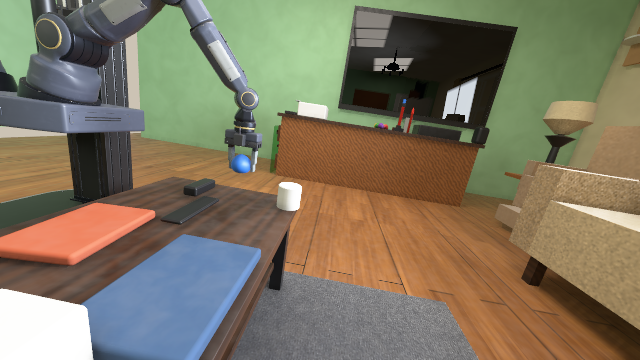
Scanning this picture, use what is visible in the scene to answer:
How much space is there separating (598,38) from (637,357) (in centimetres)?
423.8

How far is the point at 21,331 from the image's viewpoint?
209mm

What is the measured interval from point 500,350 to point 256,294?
0.962 meters

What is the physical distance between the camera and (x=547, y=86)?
3.265m

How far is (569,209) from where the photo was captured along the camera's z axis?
3.776 feet

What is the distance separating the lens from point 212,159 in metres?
3.199

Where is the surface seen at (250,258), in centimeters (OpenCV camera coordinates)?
(-14.4, 16.2, 46.4)

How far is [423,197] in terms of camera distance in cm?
279.9

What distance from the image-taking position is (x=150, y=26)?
11.680ft

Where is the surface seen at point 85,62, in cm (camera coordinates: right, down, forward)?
(-66.5, -33.3, 63.7)

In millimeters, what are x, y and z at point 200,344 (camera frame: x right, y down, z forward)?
(-153, 210, 287)

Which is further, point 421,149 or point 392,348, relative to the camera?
point 421,149

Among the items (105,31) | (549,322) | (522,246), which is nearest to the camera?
(105,31)

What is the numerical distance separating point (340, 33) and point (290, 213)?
346.7cm

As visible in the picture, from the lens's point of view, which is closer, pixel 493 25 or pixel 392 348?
pixel 392 348

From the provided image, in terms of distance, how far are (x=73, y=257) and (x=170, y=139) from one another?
4.277 metres

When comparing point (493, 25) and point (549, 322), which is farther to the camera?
point (493, 25)

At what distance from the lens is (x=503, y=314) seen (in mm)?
1066

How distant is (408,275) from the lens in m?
1.249

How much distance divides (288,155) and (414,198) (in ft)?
5.482

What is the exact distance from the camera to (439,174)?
2.716 meters

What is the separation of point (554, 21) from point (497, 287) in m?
3.987

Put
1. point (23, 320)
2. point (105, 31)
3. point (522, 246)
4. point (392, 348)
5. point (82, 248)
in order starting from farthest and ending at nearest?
point (522, 246), point (392, 348), point (105, 31), point (82, 248), point (23, 320)
